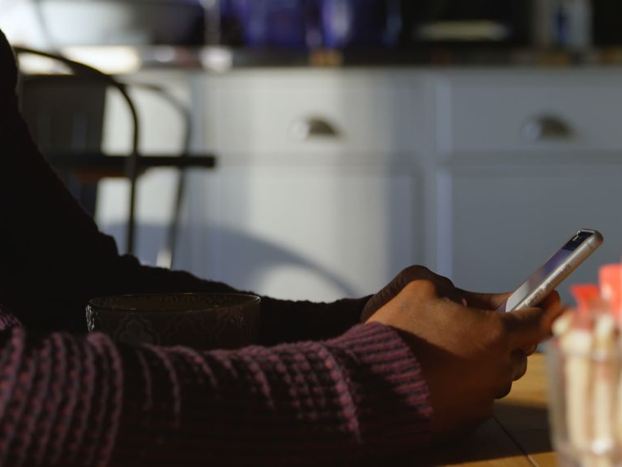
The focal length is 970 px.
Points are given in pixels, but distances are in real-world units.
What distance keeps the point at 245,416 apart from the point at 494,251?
1961 mm

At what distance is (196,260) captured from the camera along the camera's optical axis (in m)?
2.30

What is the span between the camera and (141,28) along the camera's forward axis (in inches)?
91.7

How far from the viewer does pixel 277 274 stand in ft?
7.45

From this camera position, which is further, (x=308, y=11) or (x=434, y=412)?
(x=308, y=11)

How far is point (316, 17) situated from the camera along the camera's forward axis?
2.65 meters

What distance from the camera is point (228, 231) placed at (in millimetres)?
2300

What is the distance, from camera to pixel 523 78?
233 centimetres

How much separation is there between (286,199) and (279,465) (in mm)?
1863

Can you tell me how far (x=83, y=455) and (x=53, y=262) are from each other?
0.33 m

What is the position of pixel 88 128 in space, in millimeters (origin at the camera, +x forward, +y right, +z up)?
(2106, -484, 229)

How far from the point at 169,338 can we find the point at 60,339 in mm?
82

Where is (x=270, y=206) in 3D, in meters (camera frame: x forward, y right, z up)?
(2.29, -0.10, 0.06)

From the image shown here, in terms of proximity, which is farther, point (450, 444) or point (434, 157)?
point (434, 157)

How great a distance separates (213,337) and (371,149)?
183 cm

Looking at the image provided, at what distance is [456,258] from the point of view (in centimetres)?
232

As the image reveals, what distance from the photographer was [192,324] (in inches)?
19.4

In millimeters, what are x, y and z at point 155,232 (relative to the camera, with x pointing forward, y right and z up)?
(2318, -371, 3)

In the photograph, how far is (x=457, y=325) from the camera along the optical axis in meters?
0.47

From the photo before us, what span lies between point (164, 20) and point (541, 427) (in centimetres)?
201
